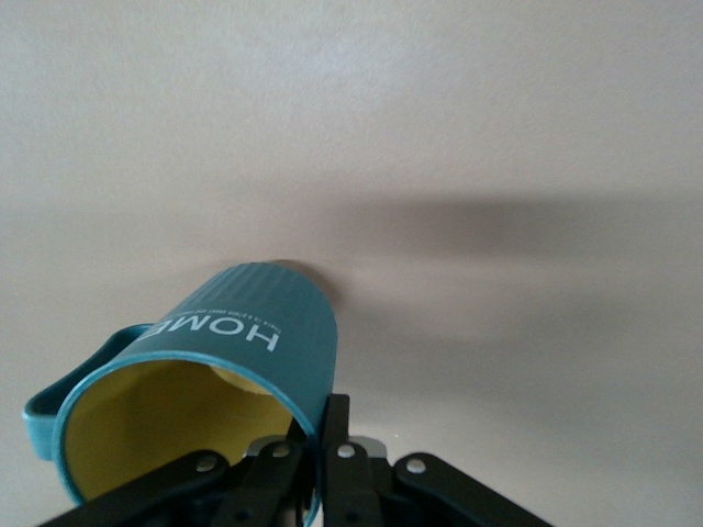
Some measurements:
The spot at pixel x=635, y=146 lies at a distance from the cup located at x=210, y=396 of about 0.227 m.
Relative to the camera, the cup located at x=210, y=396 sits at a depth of 0.198 m.
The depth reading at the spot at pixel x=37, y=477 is 0.304 m.
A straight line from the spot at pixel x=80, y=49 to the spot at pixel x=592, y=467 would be 0.358 m long.
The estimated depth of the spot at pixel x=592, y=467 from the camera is 0.248 m.
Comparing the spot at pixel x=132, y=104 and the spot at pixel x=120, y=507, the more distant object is the spot at pixel x=132, y=104.
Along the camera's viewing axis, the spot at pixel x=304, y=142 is 0.209 m out.
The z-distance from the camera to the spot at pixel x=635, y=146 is 0.192 m.
